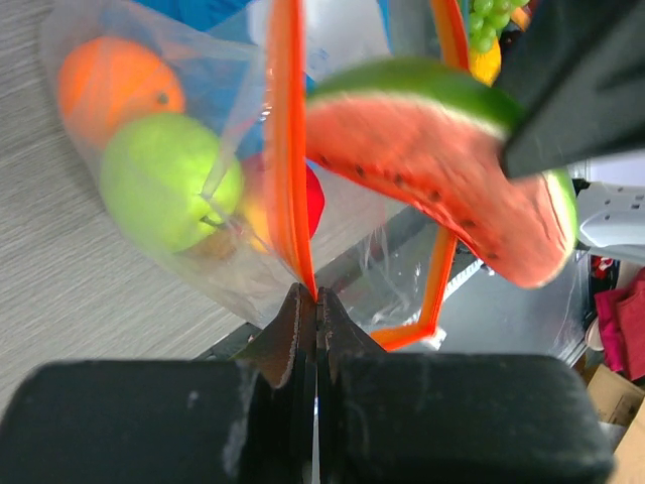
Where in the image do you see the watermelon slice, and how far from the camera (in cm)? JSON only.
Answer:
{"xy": [433, 171], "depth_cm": 15.5}

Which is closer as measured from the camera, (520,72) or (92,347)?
(520,72)

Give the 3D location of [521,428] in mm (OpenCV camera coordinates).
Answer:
(16, 14, 31)

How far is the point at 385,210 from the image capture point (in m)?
0.481

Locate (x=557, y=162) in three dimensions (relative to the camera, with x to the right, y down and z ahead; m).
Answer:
(0.080, -0.028, 0.134)

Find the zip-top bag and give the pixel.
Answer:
[237,287]

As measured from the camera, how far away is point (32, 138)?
0.902ft

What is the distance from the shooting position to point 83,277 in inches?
12.32

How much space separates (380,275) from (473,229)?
33.7 cm

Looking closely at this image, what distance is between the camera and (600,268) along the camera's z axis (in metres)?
0.855

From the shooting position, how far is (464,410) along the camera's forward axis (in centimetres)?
3.2

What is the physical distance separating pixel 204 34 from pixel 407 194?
0.739 ft

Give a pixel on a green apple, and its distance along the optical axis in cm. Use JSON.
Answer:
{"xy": [166, 182], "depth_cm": 21.9}

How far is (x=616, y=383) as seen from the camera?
45.10 inches

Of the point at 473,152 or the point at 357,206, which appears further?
the point at 357,206

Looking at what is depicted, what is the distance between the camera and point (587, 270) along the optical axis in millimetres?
854

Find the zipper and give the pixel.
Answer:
(287, 151)

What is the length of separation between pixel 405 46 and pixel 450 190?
34.8cm

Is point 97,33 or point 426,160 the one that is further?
point 97,33

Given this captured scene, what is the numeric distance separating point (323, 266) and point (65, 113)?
278 millimetres

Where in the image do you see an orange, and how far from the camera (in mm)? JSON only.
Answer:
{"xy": [111, 86], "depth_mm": 250}

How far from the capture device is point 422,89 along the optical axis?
138 mm
